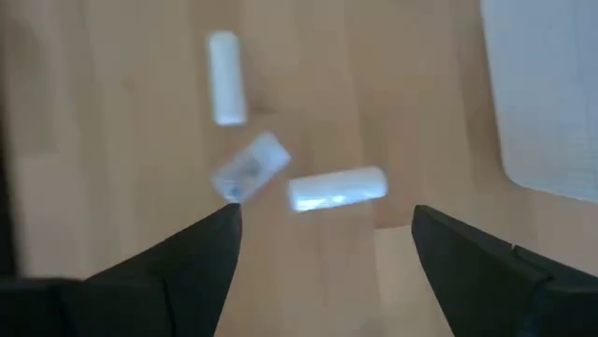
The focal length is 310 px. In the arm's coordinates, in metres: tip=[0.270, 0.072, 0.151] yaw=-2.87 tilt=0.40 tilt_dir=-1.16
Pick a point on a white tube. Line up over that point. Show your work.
White tube: at (337, 187)
Going straight down, the gripper lands at: (322, 199)
Error right in the image ≈ 0.013 m
Error up in the image ≈ 0.009 m
Image right, in the arm's axes = (cos(yaw), sin(yaw)) = (cos(-2.87), sin(-2.87)) = (-0.963, -0.268)
Image up, in the arm's axes = (-sin(yaw), cos(yaw)) = (0.268, -0.963)
Move = error right × image right + error up × image up = 0.013 × (-0.963, -0.268) + 0.009 × (0.268, -0.963) = (-0.010, -0.012) m
Goal = tip + move = (0.270, 0.072) + (-0.010, -0.012) = (0.260, 0.060) m
Length of the move = √((-0.010)² + (-0.012)²) = 0.016 m
Already lined up (within 0.02 m)? 0.016 < 0.02, so yes
